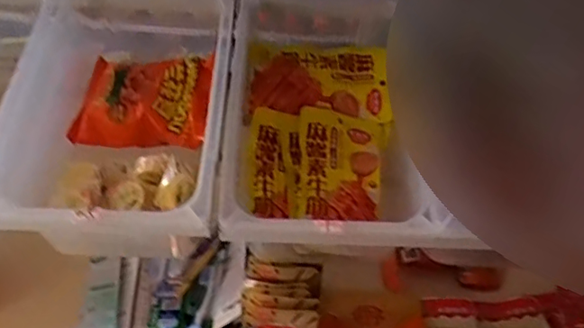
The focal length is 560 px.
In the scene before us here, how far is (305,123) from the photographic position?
24.92 inches

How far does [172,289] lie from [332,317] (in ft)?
0.72

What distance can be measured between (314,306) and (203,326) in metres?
0.15

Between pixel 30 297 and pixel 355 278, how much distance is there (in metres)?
0.44

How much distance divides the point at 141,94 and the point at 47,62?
10.8 centimetres

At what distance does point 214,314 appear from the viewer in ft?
2.21

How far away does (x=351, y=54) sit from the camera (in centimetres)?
68.6

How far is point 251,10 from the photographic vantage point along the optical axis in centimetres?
66.2

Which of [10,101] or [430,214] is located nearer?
[430,214]

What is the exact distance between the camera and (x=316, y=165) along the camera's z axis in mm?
617

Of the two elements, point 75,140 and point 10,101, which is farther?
point 75,140

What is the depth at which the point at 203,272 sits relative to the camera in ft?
2.45

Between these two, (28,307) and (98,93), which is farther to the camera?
(28,307)

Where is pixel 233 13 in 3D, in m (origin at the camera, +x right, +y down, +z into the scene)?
(-0.069, -0.177, 0.658)

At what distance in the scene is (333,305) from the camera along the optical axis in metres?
0.77

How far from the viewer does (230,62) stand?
0.60 metres

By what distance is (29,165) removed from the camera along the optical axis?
57.6cm

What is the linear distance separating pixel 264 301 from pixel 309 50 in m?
0.30

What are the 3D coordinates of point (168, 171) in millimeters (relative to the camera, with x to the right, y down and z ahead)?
(-119, 7, 534)

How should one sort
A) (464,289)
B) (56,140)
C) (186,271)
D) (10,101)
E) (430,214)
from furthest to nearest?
(464,289), (186,271), (56,140), (10,101), (430,214)

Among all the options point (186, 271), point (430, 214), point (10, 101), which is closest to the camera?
point (430, 214)

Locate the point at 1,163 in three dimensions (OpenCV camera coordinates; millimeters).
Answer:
(-271, 0, 518)

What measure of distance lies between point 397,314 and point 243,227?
371 mm
